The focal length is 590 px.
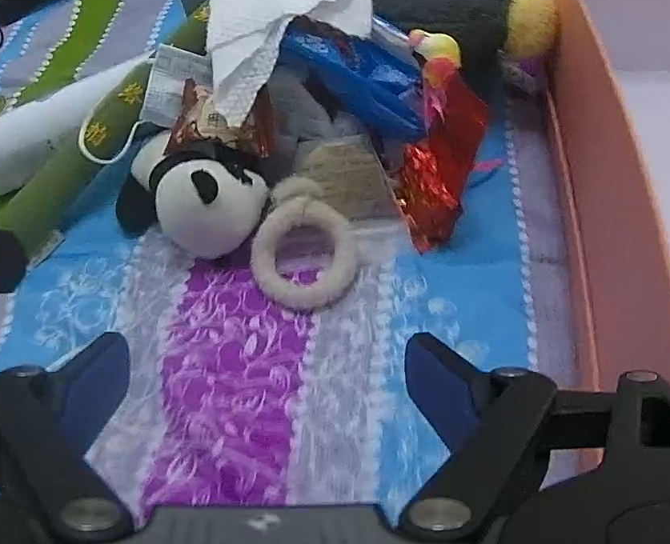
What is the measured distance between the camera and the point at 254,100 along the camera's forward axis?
0.336 m

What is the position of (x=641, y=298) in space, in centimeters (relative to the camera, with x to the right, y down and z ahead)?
(11.4, 1.3, 20.0)

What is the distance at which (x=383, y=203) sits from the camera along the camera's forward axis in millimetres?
358

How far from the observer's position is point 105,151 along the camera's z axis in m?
0.367

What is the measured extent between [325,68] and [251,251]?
0.117m

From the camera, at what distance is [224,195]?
317 mm

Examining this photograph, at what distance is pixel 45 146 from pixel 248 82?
0.590 ft

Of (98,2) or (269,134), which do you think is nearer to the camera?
(269,134)

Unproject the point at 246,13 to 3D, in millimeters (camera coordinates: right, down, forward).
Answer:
(-51, -156, 333)

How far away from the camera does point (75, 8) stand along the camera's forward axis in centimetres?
55.3

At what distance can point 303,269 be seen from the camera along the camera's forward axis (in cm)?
34.2

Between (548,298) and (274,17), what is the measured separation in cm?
22.2

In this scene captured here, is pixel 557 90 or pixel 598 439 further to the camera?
pixel 557 90

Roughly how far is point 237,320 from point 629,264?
204mm

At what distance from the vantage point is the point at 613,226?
241 mm

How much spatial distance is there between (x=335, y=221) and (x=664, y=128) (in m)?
0.258

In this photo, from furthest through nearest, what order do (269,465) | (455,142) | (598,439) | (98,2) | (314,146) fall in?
(98,2), (314,146), (455,142), (269,465), (598,439)

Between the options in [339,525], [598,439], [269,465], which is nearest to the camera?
[339,525]

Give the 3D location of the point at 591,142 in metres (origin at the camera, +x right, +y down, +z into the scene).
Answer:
(0.131, -0.062, 0.277)

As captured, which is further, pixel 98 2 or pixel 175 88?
pixel 98 2

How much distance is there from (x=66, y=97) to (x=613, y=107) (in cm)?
36.3

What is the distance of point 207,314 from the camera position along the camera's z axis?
0.330m

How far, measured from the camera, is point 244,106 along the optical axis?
0.324 m
